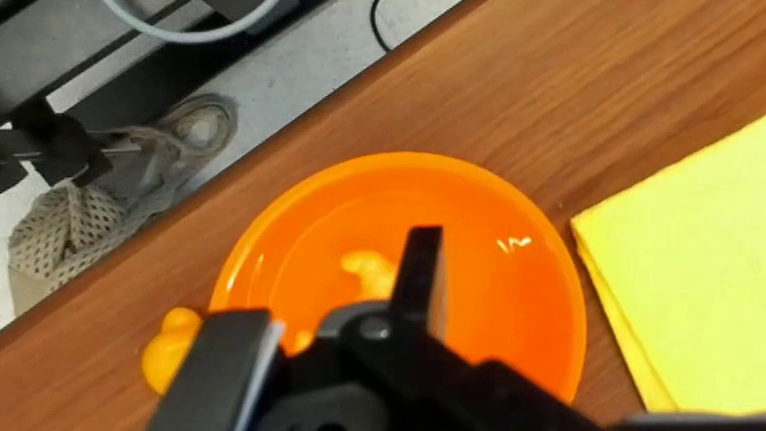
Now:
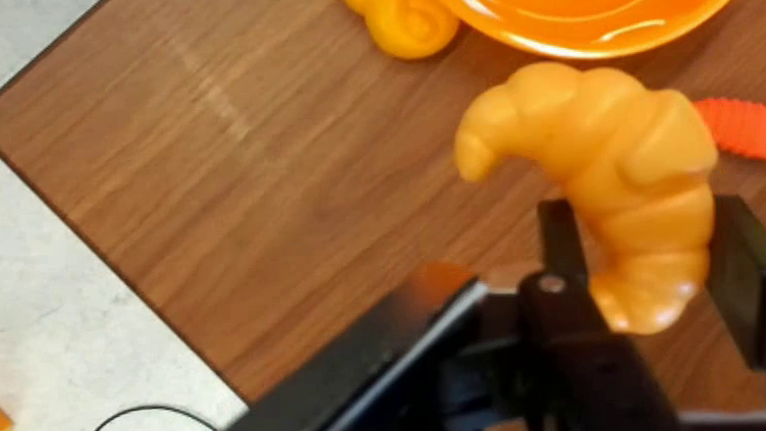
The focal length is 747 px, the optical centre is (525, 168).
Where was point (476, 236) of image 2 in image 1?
out of view
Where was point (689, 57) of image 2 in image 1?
out of view
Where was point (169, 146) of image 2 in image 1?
out of view
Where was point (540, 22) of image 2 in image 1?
out of view
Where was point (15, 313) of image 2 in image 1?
out of view
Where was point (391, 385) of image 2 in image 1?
on the gripper
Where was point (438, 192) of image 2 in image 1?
out of view
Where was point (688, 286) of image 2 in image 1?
out of view
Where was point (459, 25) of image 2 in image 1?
out of view
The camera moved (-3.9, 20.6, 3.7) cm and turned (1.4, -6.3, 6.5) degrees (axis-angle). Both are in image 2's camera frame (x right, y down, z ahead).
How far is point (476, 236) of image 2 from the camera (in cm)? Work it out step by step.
Same point in image 1: out of view, so can't triangulate
Depth by eye ≈ 31.9 cm
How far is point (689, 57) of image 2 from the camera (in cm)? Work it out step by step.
Same point in image 1: out of view, so can't triangulate
Depth by eye ≈ 32.8 cm
